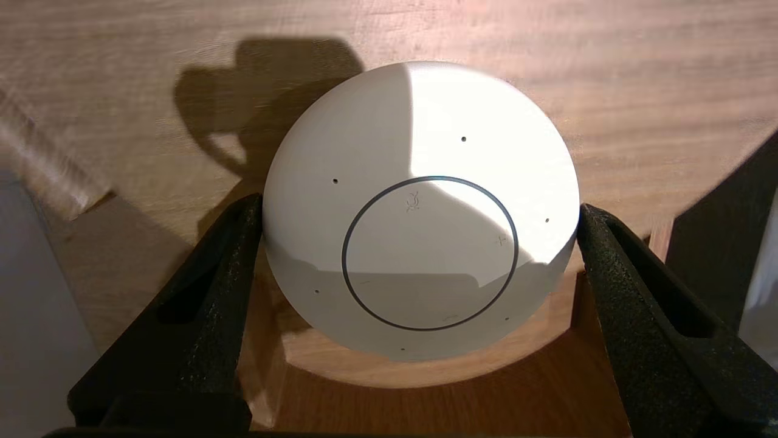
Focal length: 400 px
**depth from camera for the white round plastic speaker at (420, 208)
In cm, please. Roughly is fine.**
11 cm

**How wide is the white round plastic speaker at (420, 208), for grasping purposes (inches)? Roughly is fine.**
4 in

